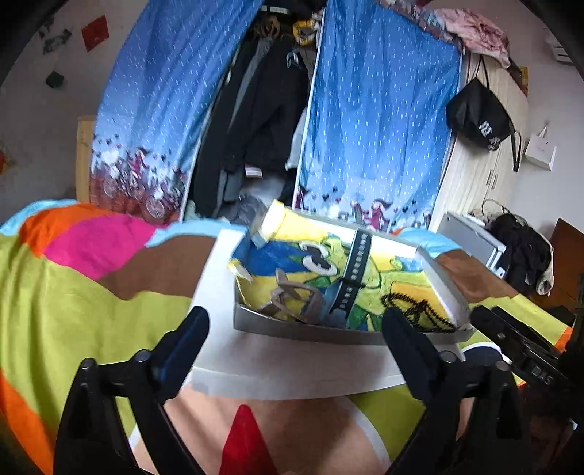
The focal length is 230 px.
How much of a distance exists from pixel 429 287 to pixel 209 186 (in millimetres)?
848

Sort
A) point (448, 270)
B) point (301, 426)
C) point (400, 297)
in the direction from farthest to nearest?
point (448, 270)
point (400, 297)
point (301, 426)

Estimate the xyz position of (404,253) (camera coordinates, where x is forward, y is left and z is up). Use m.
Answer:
(0.437, -0.238, -0.015)

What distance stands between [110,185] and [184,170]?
0.428 metres

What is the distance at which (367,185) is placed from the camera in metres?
0.867

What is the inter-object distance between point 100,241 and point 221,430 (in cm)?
36.2

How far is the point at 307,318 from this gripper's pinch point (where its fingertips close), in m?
0.076

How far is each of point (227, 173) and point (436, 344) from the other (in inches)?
35.14

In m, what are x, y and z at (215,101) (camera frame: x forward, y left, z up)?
(0.693, 0.297, 0.554)

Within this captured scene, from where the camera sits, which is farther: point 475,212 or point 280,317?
point 475,212

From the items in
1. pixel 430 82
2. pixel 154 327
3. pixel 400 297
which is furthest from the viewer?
pixel 430 82

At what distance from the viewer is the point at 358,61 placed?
2.082 ft

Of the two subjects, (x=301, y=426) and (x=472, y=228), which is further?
(x=472, y=228)

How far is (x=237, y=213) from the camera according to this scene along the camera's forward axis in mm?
1145

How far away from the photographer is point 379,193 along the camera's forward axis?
2.828 feet

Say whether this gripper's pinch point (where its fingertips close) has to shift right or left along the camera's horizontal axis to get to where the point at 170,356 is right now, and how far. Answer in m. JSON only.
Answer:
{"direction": "left", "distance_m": 0.046}

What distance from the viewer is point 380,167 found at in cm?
82.9

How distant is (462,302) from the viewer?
0.292m

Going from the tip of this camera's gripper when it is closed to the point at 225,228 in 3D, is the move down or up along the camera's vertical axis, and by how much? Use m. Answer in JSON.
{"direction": "up", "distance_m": 0.064}

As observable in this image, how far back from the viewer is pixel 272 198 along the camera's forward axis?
1.273 meters

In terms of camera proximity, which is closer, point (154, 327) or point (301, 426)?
point (301, 426)

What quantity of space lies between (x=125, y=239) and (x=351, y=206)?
816 millimetres

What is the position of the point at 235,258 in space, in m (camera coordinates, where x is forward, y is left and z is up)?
(0.219, 0.058, -0.013)

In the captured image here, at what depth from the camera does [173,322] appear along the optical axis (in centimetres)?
19.3

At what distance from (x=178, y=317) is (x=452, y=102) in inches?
48.02

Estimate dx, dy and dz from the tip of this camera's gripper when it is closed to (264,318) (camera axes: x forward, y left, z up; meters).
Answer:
(0.057, 0.025, -0.028)

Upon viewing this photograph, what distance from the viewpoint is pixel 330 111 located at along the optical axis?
28.48 inches
